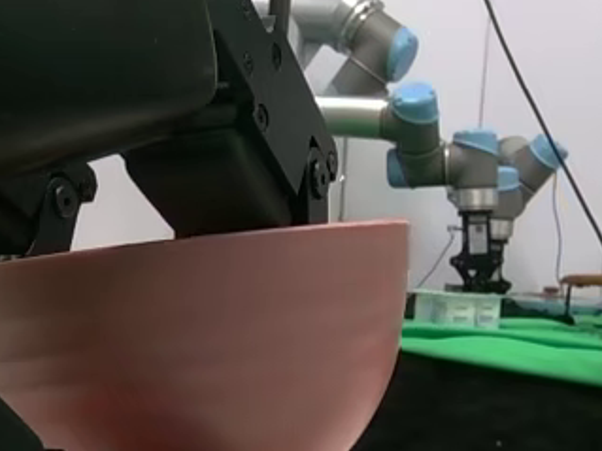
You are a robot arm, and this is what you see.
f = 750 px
Need depth of the spot at pixel (551, 16) from the camera. Tell me briefly. -> Close to 7.6 feet.
Looking at this photo, what's the depth of the spot at pixel (167, 333)? Tell me briefly. -> 0.3 feet from the camera.
What is the range offset of the spot at pixel (463, 4) behind the spot at pixel (478, 136)? Tell me briefly. -> It's 3.1 feet deeper.
what depth is the spot at pixel (518, 108) at
Tell me briefly. -> It's 7.5 feet away.
